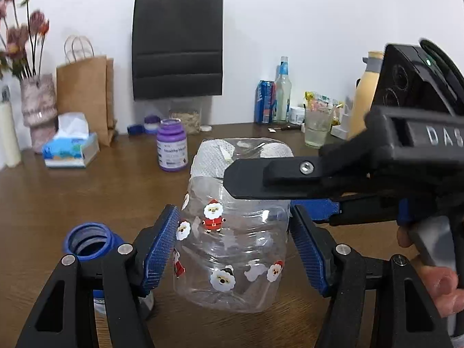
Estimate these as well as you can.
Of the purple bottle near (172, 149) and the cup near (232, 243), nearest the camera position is the cup.
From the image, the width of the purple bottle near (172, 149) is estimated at 6 cm.
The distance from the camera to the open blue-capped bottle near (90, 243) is 12 cm.
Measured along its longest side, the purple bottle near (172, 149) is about 11 cm.
